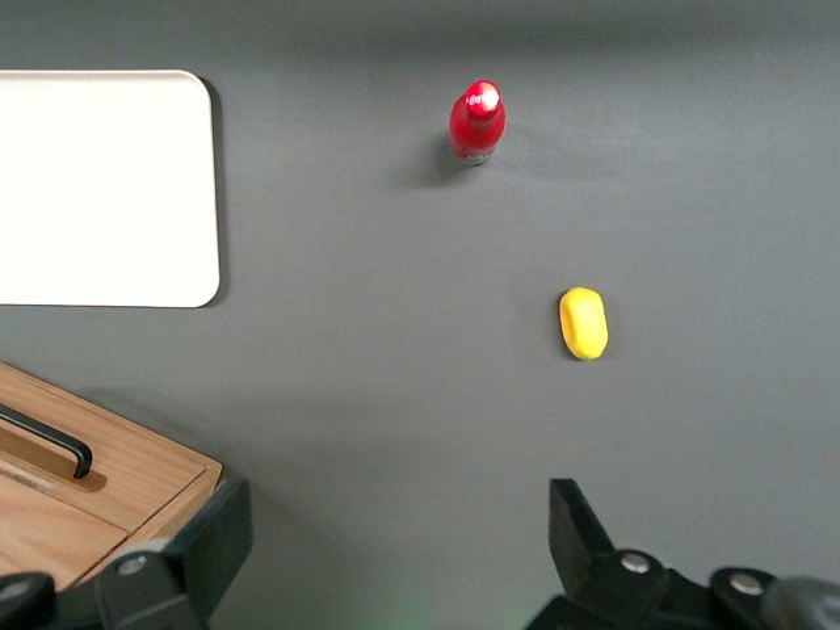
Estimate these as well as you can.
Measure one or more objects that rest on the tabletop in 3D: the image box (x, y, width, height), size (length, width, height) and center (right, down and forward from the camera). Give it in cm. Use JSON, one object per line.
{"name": "red bottle", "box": [450, 80, 57, 85], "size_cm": [5.5, 4.5, 14.7], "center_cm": [5.2, -17.7, 49.2]}
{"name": "yellow block", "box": [559, 287, 49, 73], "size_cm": [7.7, 4.5, 4.4], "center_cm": [18.0, 0.9, 56.5]}

